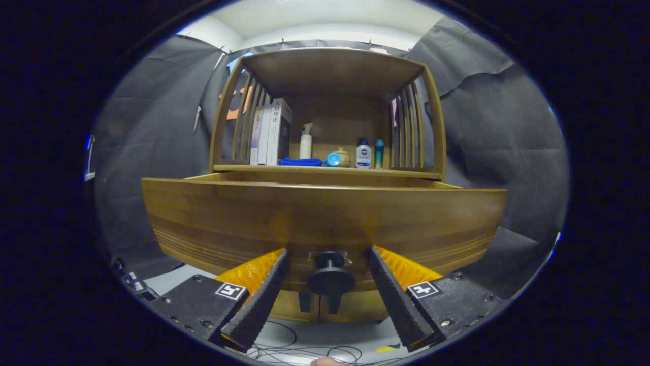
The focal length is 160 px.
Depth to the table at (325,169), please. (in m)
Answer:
0.315 meters
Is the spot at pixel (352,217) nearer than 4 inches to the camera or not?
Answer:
No
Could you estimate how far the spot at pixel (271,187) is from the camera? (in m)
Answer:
0.123 meters
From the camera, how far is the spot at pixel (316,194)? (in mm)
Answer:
126 millimeters
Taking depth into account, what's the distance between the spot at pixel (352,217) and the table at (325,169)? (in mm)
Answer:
197 millimeters
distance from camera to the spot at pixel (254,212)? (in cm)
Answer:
12.8 centimeters
